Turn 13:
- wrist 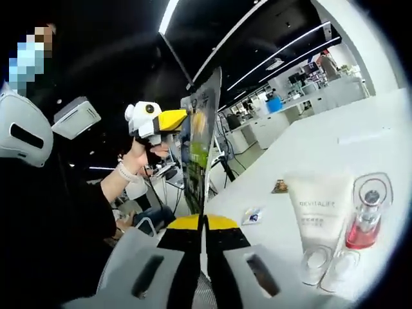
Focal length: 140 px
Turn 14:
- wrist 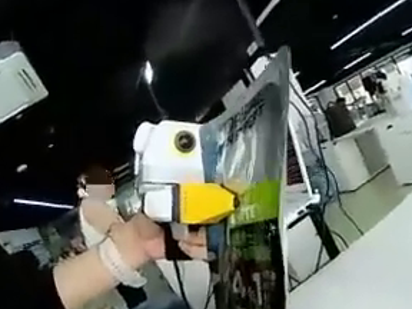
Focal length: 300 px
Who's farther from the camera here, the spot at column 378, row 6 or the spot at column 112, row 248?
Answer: the spot at column 378, row 6
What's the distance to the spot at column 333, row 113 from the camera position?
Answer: around 350.3 cm
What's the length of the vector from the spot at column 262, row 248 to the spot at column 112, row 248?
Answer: around 22.4 cm
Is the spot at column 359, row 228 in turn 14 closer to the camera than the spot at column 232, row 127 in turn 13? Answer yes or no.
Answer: yes
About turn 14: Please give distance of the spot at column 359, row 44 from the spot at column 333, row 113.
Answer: around 209.4 cm
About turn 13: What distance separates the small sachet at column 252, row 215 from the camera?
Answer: around 32.1 cm
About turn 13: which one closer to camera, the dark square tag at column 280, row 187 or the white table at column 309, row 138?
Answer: the dark square tag
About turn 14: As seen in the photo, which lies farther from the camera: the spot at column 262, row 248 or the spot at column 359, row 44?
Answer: the spot at column 359, row 44
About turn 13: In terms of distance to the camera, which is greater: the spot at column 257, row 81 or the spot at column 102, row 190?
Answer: the spot at column 257, row 81
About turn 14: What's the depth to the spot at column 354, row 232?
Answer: around 227.8 cm
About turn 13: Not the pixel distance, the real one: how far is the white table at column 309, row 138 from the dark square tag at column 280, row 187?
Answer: around 36.4 cm
